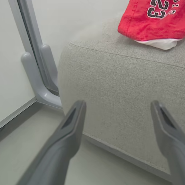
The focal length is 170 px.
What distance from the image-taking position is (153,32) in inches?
9.89

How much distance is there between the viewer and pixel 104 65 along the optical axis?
0.30m

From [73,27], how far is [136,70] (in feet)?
1.75

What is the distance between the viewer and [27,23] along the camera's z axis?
56.8 cm

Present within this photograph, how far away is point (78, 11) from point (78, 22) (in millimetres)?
43

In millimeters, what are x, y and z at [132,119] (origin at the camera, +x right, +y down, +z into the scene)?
(73, 50, 300)

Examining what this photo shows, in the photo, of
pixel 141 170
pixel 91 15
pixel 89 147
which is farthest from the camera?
pixel 91 15

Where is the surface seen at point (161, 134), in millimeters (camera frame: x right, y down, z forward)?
(32, 20, 75)

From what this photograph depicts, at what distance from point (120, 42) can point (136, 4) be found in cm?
6.8

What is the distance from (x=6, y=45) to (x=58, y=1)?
0.25 metres

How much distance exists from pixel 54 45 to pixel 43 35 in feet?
0.20

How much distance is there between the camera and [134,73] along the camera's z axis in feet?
0.88

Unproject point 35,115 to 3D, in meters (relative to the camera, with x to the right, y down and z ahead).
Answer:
(-0.216, 0.090, 0.702)

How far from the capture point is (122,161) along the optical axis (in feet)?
1.60

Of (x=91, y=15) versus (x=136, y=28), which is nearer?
(x=136, y=28)

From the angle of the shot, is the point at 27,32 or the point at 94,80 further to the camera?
the point at 27,32

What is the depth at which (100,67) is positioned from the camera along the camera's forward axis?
0.31m

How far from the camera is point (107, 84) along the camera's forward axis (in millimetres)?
303

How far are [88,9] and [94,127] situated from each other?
586mm

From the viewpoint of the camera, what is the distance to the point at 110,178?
45.6 cm

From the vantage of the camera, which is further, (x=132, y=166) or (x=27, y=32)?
(x=27, y=32)

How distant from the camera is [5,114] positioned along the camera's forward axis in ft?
1.92

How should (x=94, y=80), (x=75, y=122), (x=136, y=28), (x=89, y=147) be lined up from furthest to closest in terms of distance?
(x=89, y=147) → (x=94, y=80) → (x=136, y=28) → (x=75, y=122)
